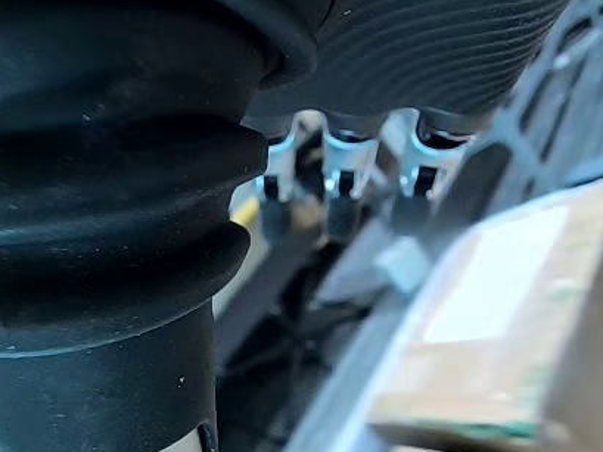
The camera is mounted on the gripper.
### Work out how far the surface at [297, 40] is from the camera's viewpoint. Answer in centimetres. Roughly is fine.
6

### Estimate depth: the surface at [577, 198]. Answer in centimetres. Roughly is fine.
29

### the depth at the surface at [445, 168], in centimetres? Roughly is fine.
14

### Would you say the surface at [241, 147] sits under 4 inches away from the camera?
Yes.

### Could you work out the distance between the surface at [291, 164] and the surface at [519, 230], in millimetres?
211

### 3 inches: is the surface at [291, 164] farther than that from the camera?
Yes.

